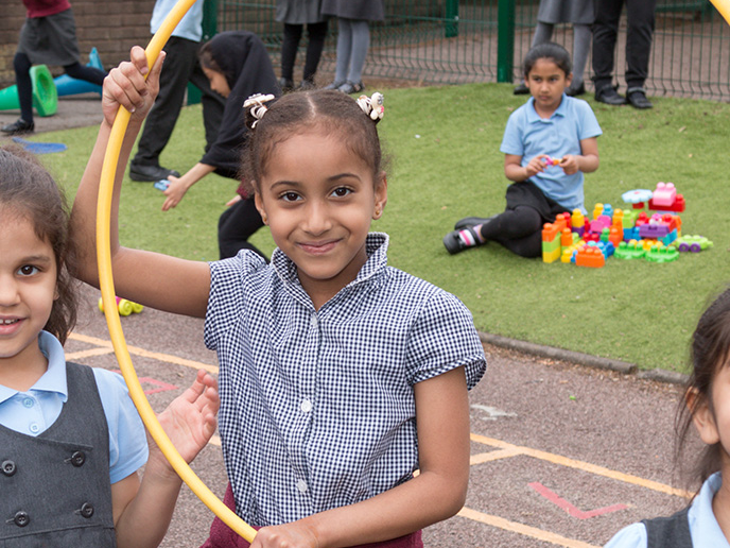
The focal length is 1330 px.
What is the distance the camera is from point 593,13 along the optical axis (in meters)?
11.6

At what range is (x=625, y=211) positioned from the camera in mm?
8874

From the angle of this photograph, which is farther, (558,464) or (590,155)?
(590,155)

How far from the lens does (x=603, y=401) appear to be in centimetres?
642

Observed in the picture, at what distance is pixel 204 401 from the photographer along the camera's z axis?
8.72ft

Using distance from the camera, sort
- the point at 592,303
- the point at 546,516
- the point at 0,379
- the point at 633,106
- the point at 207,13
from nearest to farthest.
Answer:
the point at 0,379
the point at 546,516
the point at 592,303
the point at 633,106
the point at 207,13

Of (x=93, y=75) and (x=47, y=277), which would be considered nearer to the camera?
(x=47, y=277)

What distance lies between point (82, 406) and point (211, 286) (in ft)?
1.26

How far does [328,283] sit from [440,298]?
0.73ft

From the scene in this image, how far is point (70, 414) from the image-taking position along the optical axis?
7.89ft

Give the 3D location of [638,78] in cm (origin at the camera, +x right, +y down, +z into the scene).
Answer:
(237, -170, 1160)

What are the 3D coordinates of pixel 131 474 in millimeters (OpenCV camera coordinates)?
(-446, 381, 2533)

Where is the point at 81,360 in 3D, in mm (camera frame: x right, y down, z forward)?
(-1482, 452, 6956)

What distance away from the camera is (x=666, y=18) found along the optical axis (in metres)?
15.2

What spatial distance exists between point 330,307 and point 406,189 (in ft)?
24.6

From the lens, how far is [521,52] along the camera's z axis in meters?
14.4

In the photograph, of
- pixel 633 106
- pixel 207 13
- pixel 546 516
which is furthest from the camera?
pixel 207 13

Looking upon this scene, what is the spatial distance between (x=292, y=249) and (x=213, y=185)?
8161 mm

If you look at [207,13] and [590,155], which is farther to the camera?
[207,13]

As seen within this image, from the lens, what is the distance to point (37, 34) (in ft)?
39.8

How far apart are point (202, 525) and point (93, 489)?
2630 mm

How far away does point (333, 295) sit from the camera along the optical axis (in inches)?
102

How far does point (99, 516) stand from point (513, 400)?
4218 millimetres
